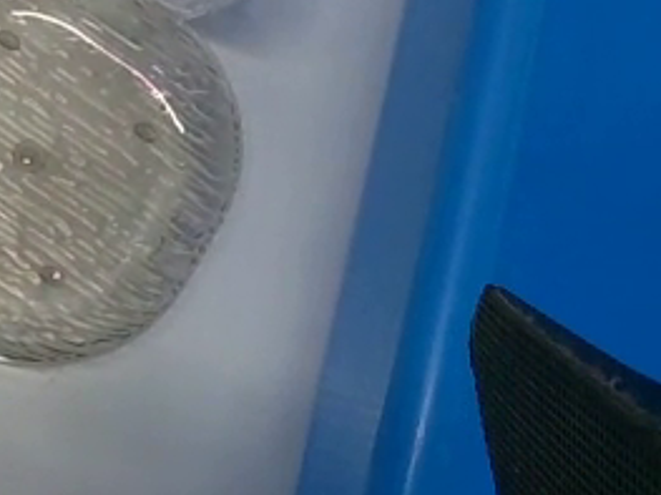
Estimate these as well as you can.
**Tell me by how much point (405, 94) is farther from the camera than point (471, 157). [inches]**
4.2

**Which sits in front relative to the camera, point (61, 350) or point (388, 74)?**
point (61, 350)

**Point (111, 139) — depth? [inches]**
14.3

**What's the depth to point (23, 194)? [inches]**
13.8

